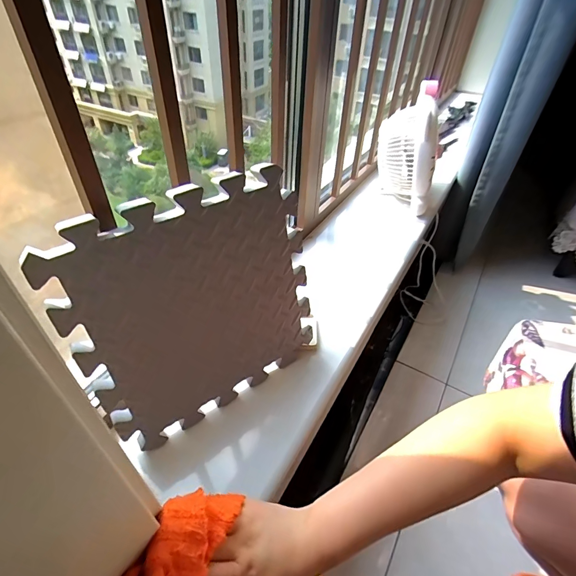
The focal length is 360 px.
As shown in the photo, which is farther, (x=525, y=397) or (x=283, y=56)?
(x=283, y=56)

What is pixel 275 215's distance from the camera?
451mm

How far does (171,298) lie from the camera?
0.412 metres

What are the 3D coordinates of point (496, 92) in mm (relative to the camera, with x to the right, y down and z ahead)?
(599, -561, 1022)

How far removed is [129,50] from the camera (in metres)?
0.454

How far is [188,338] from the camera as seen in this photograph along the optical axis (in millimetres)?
448

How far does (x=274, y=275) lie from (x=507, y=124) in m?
1.035

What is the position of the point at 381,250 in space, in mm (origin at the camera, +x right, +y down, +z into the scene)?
(312, -126, 1187)

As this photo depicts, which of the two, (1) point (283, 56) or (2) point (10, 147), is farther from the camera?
(2) point (10, 147)

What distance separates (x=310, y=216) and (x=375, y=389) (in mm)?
497

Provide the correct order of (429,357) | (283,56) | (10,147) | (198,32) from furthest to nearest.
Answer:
(429,357) → (10,147) → (283,56) → (198,32)

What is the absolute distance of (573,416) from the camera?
0.869ft

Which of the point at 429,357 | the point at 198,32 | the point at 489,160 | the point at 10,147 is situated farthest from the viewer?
the point at 489,160

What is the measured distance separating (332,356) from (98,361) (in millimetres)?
845

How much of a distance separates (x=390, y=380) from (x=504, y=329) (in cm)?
46.9

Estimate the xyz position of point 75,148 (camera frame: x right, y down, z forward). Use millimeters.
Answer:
(-186, -122, 312)

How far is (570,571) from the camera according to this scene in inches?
16.12

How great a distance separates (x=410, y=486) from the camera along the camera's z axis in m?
0.320

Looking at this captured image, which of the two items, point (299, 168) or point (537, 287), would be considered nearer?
point (299, 168)

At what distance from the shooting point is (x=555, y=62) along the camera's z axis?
3.086 feet

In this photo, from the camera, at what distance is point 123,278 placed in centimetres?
36.8

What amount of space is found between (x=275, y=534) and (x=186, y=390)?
0.710 ft

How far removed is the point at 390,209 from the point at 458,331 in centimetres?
44.9
